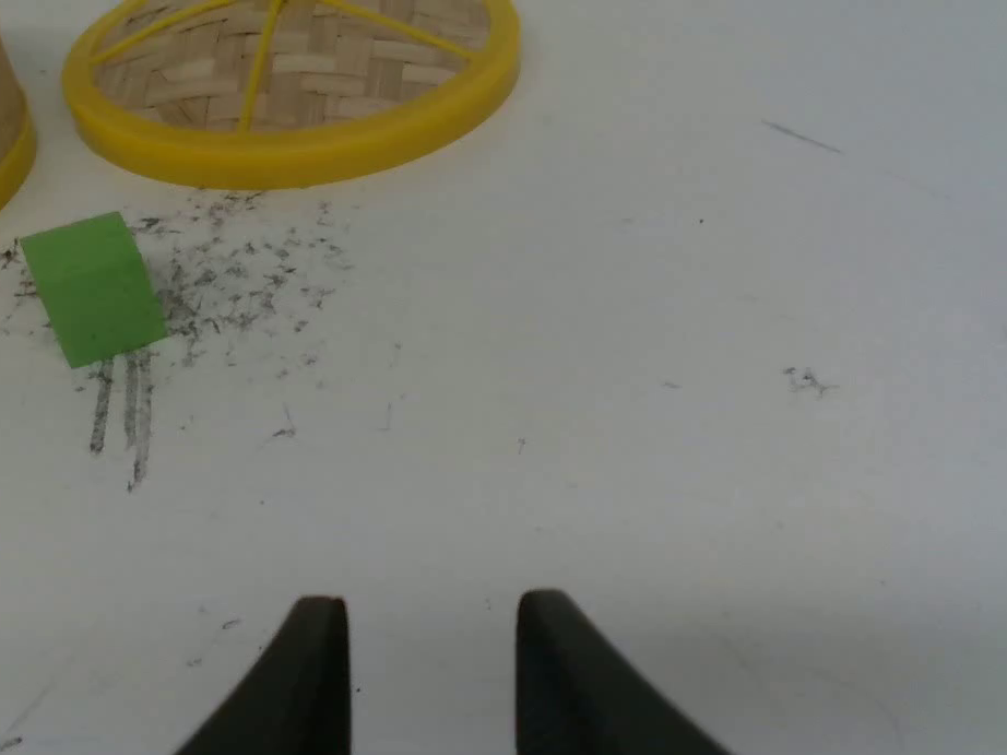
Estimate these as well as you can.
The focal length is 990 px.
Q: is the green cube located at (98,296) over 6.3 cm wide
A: No.
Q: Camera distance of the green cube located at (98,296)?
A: 33.4 cm.
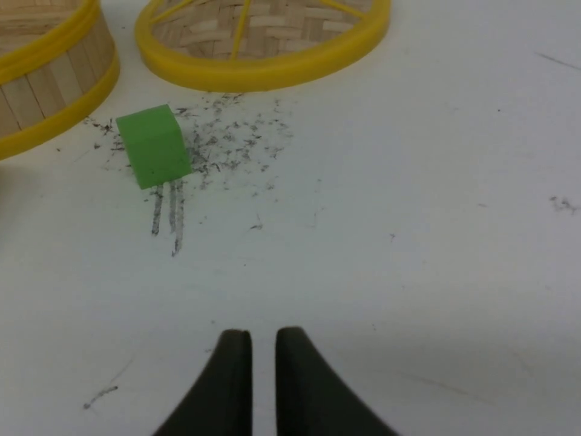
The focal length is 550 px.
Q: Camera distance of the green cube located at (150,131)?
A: 33.7 cm.
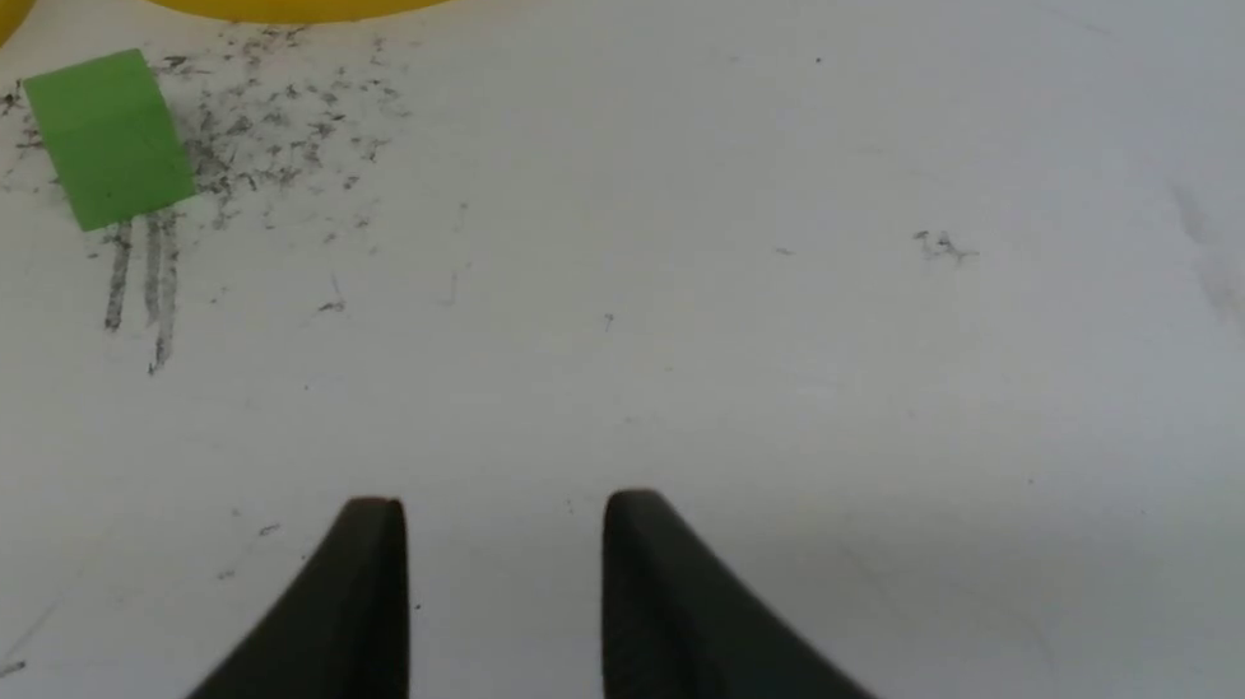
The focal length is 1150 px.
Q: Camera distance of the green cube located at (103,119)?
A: 32.8 cm.
